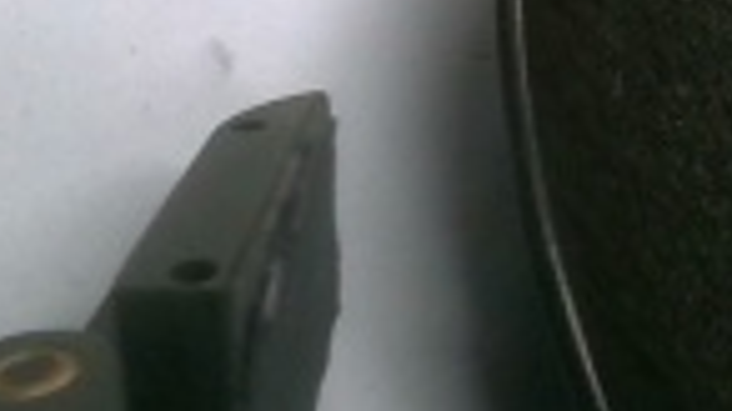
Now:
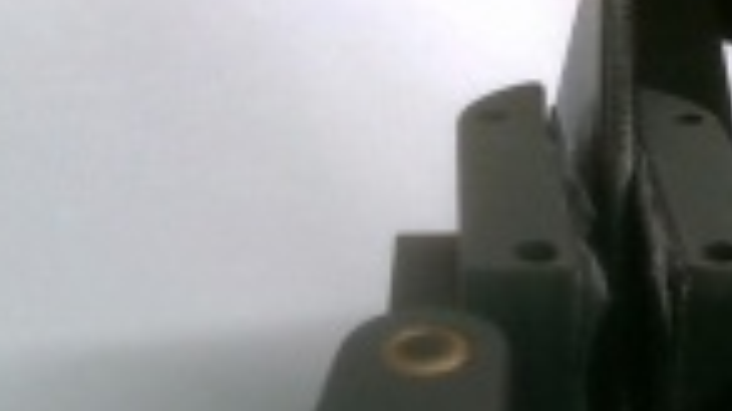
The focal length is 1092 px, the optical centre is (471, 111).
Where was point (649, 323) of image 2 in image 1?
on the gripper
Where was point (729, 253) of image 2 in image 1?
on the gripper
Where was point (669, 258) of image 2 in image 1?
on the gripper
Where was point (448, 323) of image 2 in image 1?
on the gripper
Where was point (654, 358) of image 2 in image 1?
on the gripper
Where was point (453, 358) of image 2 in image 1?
on the gripper
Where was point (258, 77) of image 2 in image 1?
out of view
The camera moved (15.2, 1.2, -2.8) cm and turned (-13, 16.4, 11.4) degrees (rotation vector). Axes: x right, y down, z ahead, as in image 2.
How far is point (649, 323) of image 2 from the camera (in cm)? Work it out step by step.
In image 1: it moves with the camera, so can't triangulate
Depth ≈ 8.5 cm
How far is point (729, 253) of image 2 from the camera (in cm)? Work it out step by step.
In image 1: it moves with the camera, so can't triangulate
Depth ≈ 8.1 cm
